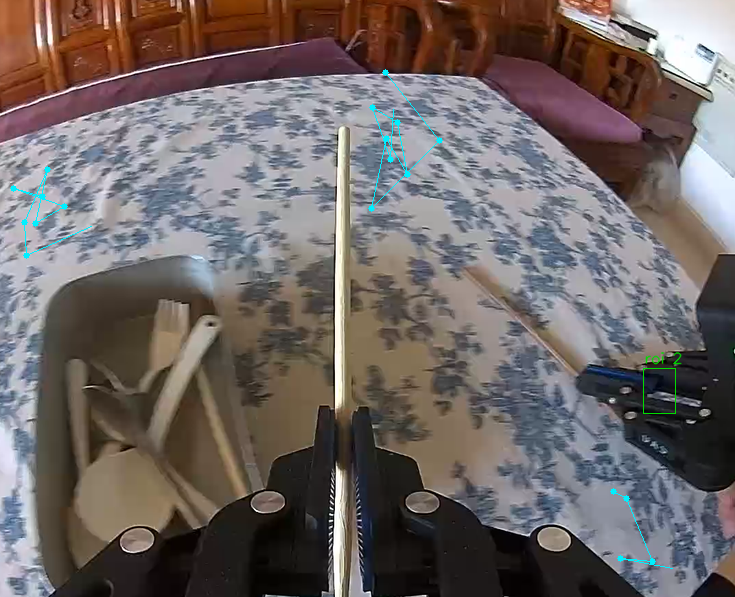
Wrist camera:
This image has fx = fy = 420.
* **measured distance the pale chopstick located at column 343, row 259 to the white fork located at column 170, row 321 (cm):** 17.3
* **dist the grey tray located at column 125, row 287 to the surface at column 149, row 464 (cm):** 12.5
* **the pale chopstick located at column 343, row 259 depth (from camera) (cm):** 15.8
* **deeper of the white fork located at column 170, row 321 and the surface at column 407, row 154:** surface at column 407, row 154
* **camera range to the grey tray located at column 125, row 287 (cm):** 26.1
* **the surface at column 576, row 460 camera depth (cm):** 25.4
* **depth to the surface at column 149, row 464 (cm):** 20.5
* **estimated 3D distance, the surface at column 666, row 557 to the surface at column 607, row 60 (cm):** 145.3
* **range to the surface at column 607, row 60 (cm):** 108.8
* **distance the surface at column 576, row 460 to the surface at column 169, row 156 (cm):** 50.8
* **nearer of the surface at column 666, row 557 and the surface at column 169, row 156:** surface at column 666, row 557
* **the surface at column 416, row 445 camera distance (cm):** 25.3
